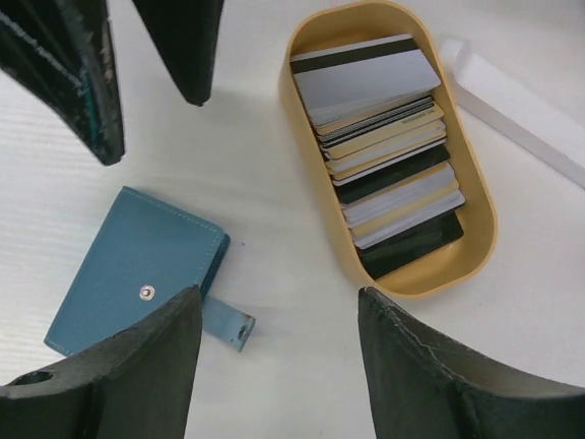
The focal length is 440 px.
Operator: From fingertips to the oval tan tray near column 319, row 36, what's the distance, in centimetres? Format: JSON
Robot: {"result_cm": 20.8}
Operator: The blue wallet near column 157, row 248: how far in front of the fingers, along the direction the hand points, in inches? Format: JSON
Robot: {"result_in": 3.4}
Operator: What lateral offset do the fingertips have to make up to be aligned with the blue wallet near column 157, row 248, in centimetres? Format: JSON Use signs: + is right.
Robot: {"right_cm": -7.4}
